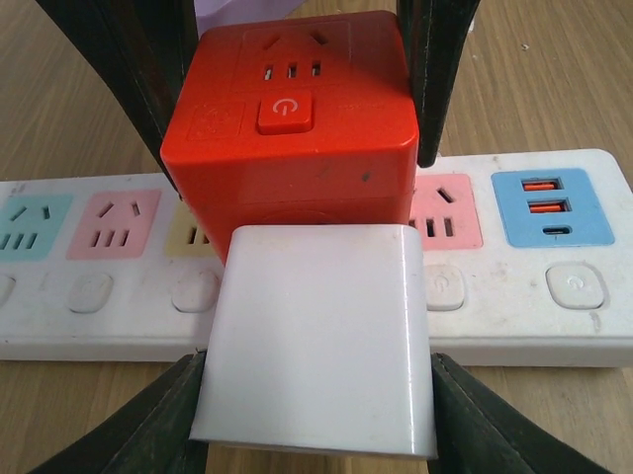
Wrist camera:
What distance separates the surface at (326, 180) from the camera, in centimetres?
8.7 centimetres.
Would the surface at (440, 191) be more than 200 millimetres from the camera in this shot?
No
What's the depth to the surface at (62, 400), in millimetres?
Its depth is about 161 millimetres.
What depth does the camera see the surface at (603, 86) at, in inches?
7.7 inches, roughly.
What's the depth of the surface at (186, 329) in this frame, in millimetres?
Approximately 130 millimetres.
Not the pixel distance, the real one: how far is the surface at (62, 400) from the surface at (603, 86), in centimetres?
About 29.5 centimetres apart.
